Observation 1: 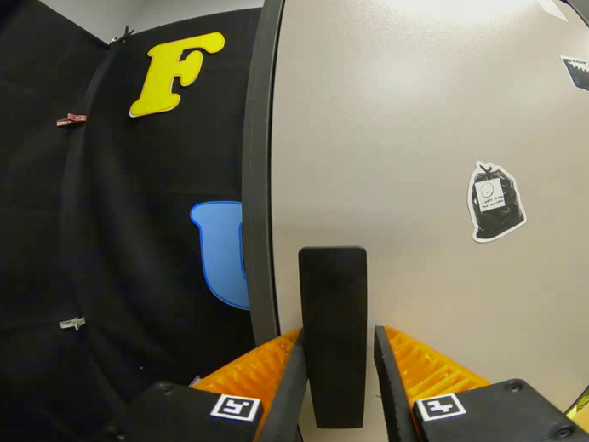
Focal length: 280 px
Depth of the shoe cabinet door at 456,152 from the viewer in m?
It's roughly 0.139 m from the lens.

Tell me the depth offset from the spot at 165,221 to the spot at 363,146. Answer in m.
Just about -0.523 m.

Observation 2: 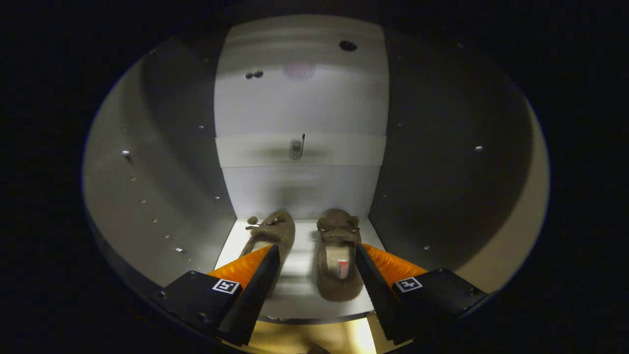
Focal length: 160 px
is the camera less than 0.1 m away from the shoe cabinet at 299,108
No

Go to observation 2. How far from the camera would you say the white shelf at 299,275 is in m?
About 0.234 m from the camera.

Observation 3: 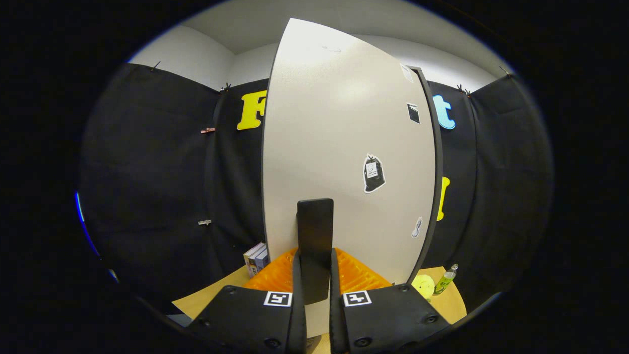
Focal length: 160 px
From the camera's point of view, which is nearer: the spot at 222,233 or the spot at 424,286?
Pretty sure it's the spot at 424,286.

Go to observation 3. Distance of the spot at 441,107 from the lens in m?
0.737 m from the camera.

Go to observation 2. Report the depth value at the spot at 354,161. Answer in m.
It's about 0.319 m away.

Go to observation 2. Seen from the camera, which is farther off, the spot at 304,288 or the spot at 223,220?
I think the spot at 223,220.

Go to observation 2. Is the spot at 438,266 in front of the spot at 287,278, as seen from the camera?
Yes

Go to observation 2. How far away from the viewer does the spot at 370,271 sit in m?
The depth is 0.097 m.

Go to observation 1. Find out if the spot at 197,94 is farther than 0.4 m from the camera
Yes

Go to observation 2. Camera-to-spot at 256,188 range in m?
0.343 m.

